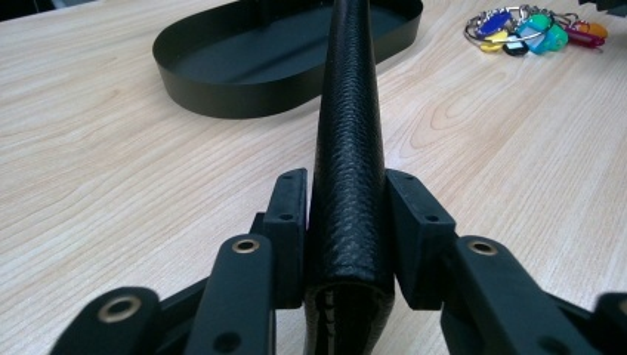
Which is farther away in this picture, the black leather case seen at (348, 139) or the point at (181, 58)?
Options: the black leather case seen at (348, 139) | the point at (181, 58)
the point at (181, 58)
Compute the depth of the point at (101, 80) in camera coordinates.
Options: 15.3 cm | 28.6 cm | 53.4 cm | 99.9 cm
28.6 cm
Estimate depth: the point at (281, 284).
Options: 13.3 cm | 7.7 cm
7.7 cm
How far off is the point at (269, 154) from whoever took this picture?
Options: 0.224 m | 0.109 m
0.224 m
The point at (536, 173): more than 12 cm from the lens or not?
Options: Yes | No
Yes
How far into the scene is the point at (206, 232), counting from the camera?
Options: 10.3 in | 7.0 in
7.0 in
